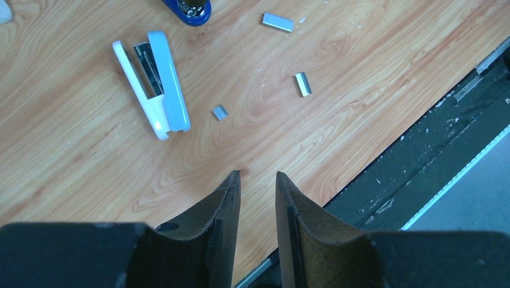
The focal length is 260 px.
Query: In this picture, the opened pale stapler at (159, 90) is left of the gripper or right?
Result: Left.
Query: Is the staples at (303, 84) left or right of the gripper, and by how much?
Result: 5.5 cm to the right.
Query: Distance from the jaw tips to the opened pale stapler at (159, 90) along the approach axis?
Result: 12.9 cm.
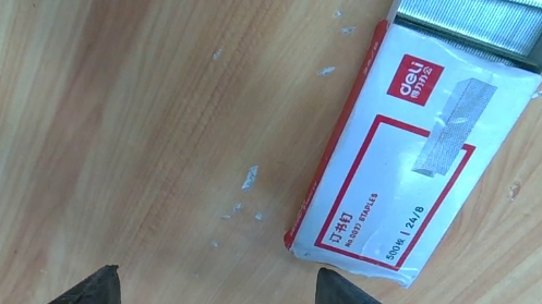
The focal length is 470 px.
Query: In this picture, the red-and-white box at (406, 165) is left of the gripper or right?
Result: Right.
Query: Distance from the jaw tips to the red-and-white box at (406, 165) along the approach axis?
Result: 0.9 cm.
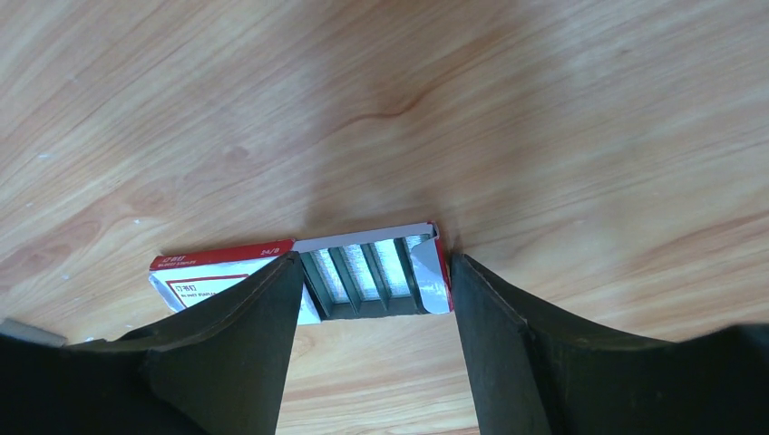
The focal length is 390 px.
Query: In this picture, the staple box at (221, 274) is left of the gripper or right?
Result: Left.
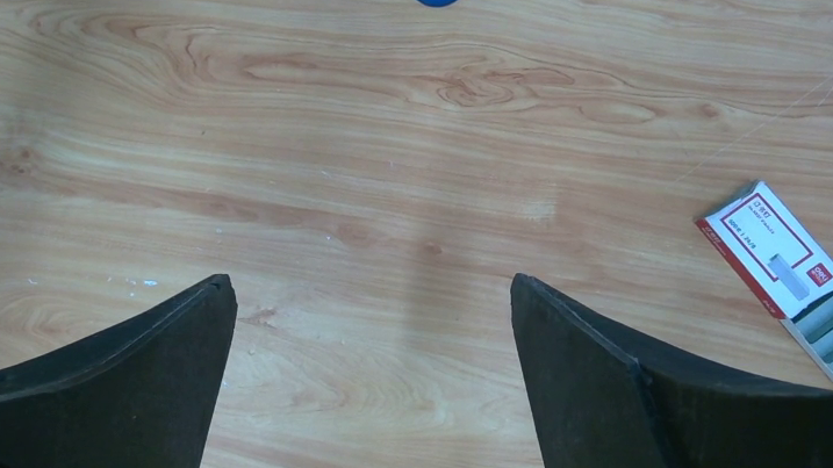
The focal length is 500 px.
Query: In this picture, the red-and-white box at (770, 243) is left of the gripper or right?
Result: Right.
